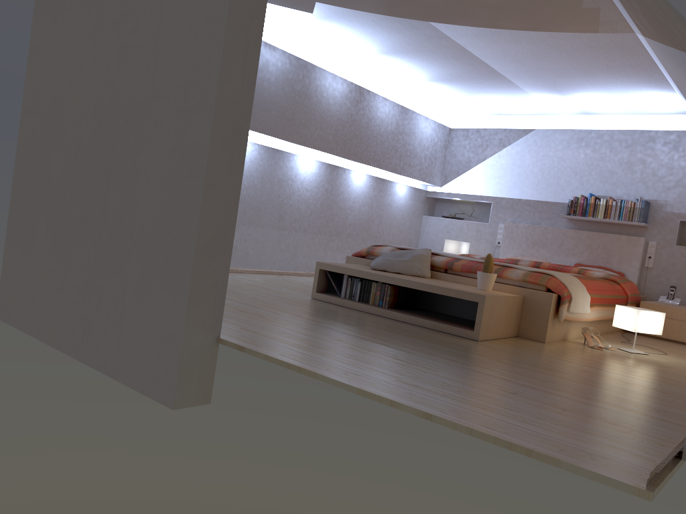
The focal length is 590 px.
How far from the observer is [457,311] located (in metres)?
4.59

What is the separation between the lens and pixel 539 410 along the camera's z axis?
2356mm

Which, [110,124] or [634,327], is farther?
[634,327]

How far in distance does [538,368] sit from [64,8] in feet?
11.4

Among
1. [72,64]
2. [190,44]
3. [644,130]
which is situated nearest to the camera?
[190,44]

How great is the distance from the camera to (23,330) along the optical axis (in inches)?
145

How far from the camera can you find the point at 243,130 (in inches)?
109

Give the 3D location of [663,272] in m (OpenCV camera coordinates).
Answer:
(3.51, 0.17, 6.51)

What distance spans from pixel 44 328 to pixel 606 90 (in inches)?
217

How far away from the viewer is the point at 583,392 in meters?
2.81

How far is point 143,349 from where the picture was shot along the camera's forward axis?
2.86 meters

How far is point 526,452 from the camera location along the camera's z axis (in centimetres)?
187

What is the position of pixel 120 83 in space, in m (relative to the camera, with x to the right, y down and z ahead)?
(-1.17, -0.91, 3.12)

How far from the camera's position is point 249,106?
277cm

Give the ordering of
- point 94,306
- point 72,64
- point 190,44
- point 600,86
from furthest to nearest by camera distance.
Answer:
point 600,86 → point 72,64 → point 94,306 → point 190,44

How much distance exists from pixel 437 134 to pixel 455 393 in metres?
6.07

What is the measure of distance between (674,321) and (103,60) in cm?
528

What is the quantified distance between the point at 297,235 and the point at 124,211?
11.7ft

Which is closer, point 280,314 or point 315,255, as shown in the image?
point 280,314

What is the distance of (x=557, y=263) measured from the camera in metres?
7.14

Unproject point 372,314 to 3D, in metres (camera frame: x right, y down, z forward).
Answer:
(0.22, 0.43, 4.40)

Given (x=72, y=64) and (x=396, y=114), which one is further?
(x=396, y=114)

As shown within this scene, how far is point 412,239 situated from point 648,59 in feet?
13.0
